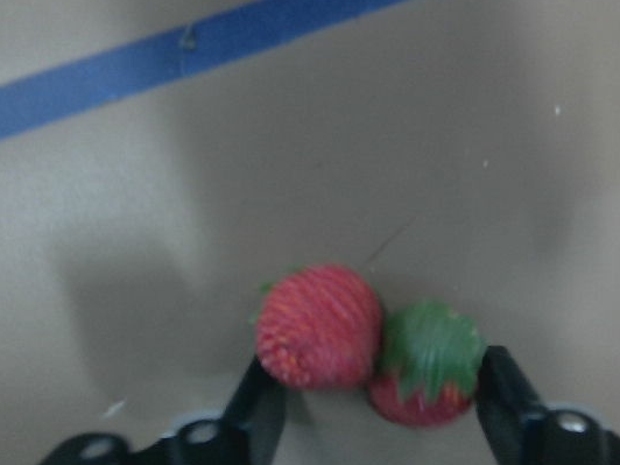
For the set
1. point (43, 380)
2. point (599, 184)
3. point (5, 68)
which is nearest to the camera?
point (5, 68)

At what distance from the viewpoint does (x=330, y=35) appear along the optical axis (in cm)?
12.9

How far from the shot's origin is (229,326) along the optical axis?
14.3cm

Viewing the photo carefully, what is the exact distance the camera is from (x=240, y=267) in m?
0.140

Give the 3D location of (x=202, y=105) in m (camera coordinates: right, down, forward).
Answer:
(-0.024, -0.029, 0.126)

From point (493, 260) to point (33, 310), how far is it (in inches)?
4.82

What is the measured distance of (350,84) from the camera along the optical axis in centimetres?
13.3

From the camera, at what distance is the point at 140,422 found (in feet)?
0.475

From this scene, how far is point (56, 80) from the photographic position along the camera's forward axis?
0.118 m

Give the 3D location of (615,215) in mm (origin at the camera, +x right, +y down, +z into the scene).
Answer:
(96, -6, 166)

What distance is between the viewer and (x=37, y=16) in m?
0.114

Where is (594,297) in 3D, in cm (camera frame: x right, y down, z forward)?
(9.4, 2.1, 17.3)

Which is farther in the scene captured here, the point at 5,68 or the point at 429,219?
the point at 429,219

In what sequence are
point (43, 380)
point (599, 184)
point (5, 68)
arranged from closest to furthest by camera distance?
point (5, 68)
point (43, 380)
point (599, 184)

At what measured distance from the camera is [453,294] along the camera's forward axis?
0.158 meters

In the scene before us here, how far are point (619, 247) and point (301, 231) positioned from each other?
106mm

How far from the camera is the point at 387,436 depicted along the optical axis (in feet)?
0.549

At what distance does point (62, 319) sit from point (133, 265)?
2.1cm

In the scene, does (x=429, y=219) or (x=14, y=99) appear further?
(x=429, y=219)

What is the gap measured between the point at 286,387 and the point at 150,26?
0.321 ft

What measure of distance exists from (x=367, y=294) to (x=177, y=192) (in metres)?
0.052

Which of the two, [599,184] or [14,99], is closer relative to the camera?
[14,99]

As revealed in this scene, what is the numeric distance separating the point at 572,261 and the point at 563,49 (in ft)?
0.210
